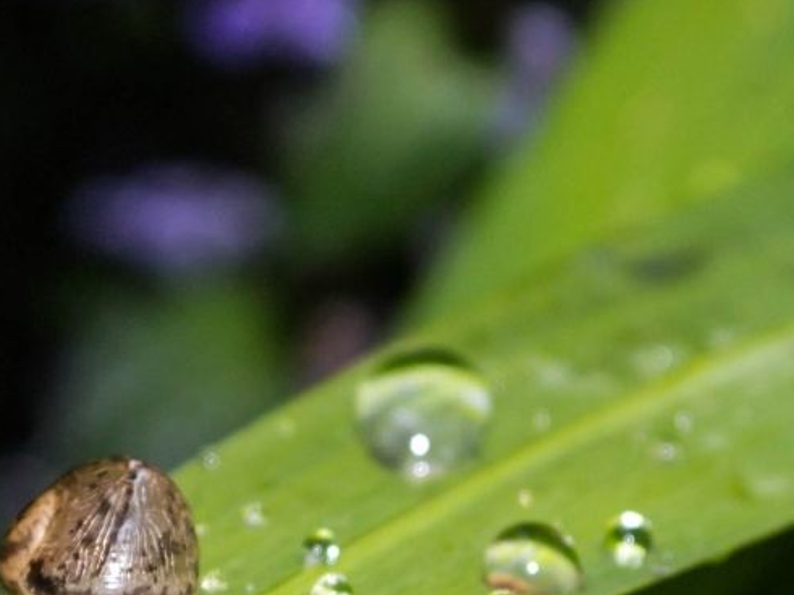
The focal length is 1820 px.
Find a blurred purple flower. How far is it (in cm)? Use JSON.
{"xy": [175, 215], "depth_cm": 12.0}
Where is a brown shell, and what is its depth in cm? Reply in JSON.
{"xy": [105, 540], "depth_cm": 5.7}
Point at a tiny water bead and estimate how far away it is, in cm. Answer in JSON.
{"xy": [424, 413], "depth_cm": 6.4}
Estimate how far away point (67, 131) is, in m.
0.123
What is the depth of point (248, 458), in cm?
6.2
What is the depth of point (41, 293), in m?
0.120
